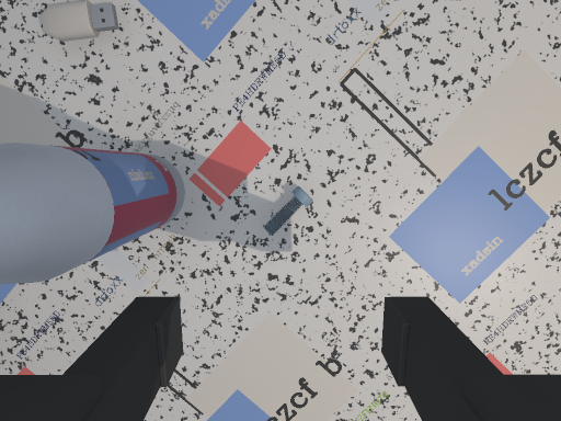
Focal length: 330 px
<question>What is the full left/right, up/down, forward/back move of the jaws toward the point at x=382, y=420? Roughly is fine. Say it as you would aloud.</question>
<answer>Six centimetres right, eleven centimetres down, seven centimetres forward</answer>
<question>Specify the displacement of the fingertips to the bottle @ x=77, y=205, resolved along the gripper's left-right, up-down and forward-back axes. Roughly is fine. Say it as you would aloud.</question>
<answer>Six centimetres left, five centimetres up, two centimetres back</answer>
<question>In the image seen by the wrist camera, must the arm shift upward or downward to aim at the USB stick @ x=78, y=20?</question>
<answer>Up</answer>
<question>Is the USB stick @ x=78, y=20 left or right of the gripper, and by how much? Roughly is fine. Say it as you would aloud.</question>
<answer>Eleven centimetres left</answer>
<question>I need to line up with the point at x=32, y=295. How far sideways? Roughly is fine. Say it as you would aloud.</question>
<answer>Fifteen centimetres left</answer>
